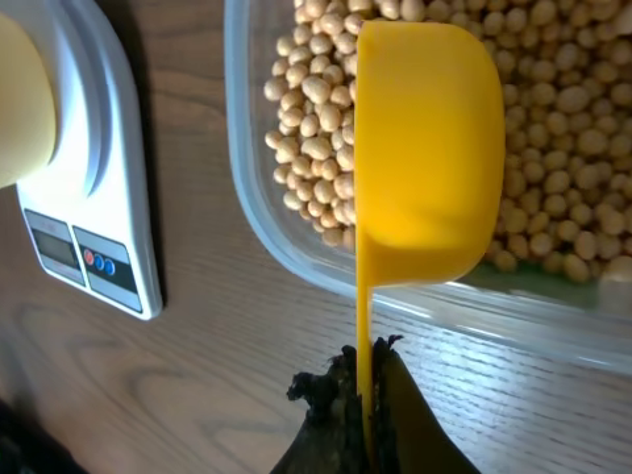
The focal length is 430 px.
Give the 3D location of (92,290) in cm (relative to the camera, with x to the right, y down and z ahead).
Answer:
(-17.4, 4.2, 35.1)

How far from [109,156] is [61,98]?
0.131 ft

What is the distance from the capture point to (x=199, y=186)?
26.8cm

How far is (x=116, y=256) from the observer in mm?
306

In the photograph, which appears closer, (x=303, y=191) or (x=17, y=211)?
(x=303, y=191)

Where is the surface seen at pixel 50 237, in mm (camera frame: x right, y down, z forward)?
(-211, 0, 360)

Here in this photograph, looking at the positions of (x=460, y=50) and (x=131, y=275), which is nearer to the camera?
(x=460, y=50)

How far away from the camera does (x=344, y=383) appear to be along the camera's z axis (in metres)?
0.083

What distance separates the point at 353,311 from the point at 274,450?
13.4 cm

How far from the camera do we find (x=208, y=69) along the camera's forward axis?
0.789ft

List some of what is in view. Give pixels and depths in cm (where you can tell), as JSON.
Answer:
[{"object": "counter", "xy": [213, 382], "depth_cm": 31.1}, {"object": "yellow scoop", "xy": [424, 145], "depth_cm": 8.3}, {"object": "beans", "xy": [622, 145], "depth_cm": 10.7}, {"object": "clear tub", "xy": [529, 323]}]

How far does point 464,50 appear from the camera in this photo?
3.45 inches

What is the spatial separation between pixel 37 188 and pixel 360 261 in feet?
1.087

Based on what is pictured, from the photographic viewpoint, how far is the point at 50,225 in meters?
0.352

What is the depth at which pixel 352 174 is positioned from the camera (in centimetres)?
13.6

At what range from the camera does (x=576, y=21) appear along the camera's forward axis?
0.108m

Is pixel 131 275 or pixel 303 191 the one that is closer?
pixel 303 191
